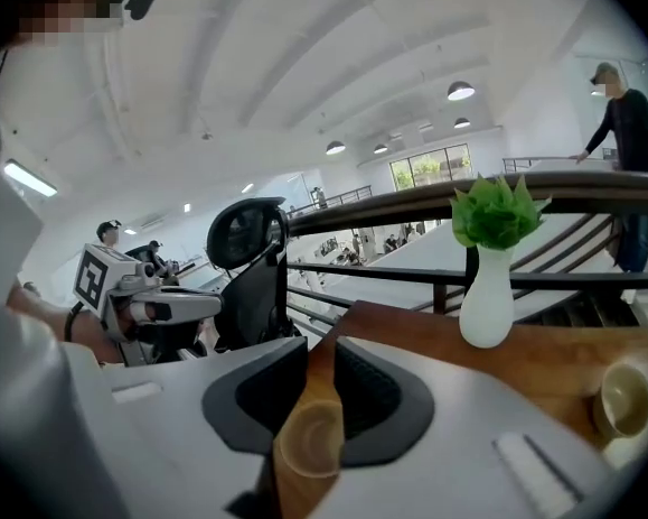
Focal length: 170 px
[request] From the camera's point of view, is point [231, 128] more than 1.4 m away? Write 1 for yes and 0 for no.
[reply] 1
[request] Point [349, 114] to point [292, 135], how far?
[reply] Looks like 1.90 m.
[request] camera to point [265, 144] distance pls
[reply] The camera is 4.11 m from point [265, 144].
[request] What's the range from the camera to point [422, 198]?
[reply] Estimated at 0.35 m.
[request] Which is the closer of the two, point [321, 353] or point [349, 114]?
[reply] Point [321, 353] is closer.
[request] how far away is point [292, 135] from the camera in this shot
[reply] Estimated at 4.45 m.
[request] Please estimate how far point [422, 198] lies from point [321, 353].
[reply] Around 0.44 m.
